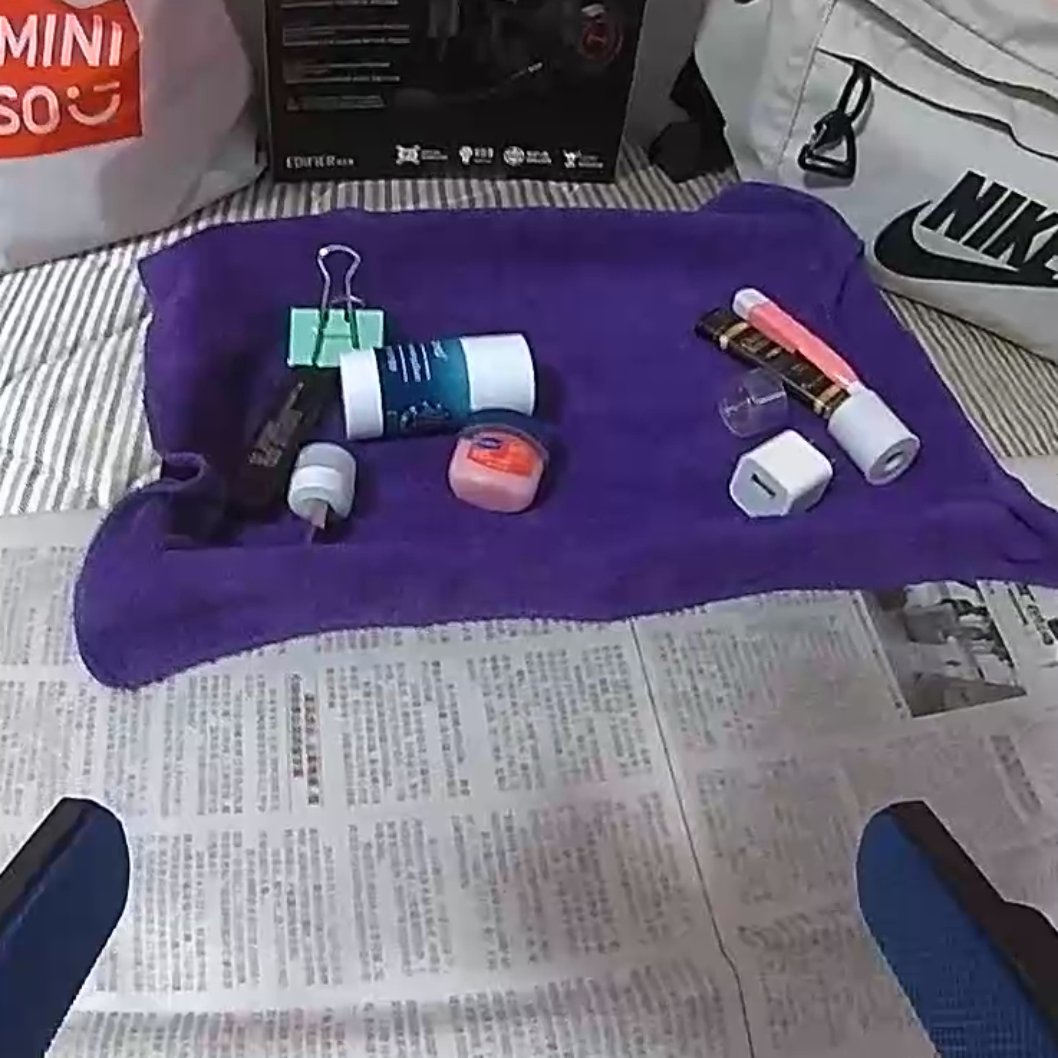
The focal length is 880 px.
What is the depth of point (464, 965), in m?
0.234
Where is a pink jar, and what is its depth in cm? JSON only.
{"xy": [498, 467], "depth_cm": 32.8}
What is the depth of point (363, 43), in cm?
42.2
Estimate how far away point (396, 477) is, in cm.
34.5
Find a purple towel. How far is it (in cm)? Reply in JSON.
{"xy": [623, 549], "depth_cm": 29.4}
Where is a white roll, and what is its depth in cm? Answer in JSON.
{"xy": [876, 432], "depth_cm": 34.6}
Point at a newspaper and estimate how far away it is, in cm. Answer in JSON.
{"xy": [507, 922], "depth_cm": 24.4}
